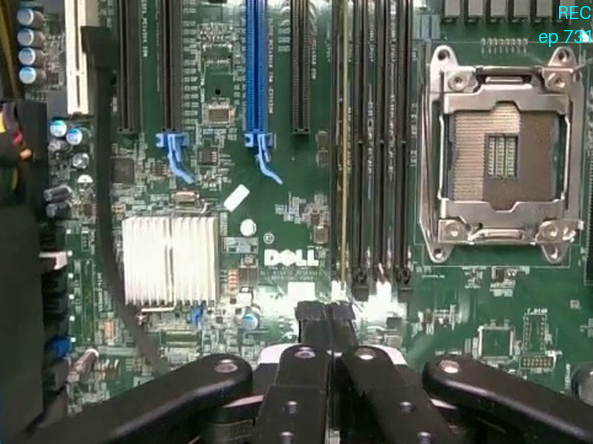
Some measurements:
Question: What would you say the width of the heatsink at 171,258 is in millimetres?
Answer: 45mm.

